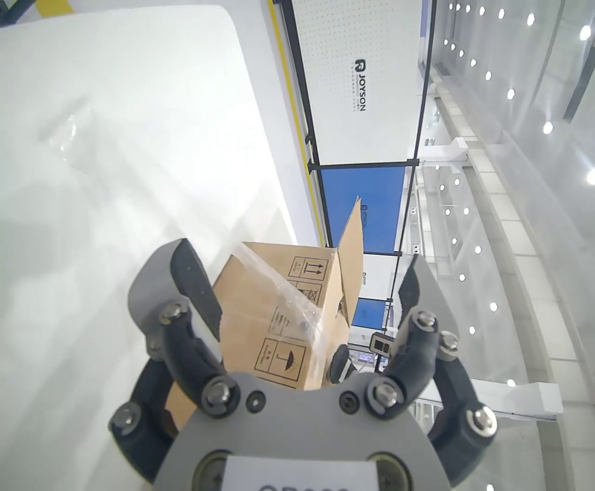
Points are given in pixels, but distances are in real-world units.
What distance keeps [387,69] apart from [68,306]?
7.581 ft

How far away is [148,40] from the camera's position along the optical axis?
0.633 ft

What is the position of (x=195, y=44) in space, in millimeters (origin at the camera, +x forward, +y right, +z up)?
(245, -127, 235)

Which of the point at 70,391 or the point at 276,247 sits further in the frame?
the point at 276,247

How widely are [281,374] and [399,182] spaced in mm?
2610

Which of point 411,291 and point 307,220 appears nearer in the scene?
point 411,291

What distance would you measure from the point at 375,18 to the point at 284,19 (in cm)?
69.7

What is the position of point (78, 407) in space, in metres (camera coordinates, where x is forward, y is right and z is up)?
(0.164, -0.185, -0.132)

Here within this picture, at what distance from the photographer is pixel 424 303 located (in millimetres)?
91

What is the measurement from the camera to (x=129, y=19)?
6.86 inches

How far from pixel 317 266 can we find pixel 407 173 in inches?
96.87

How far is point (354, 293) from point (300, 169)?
6.826 ft

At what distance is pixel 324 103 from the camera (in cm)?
202.9

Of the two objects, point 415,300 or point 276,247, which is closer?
point 415,300

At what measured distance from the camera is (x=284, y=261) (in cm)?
30.5

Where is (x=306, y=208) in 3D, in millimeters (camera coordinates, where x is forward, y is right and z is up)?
(2639, 32, 438)

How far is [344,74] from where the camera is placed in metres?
1.820

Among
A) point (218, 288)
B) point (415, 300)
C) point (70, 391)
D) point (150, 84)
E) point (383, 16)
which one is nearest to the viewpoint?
point (415, 300)

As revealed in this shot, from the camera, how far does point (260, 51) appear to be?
1.448 m

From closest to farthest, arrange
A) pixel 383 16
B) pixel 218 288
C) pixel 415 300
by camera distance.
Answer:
pixel 415 300, pixel 218 288, pixel 383 16

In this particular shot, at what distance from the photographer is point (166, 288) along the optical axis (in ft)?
0.265

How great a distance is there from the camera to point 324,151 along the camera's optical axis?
94.03 inches

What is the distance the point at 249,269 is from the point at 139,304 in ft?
0.762
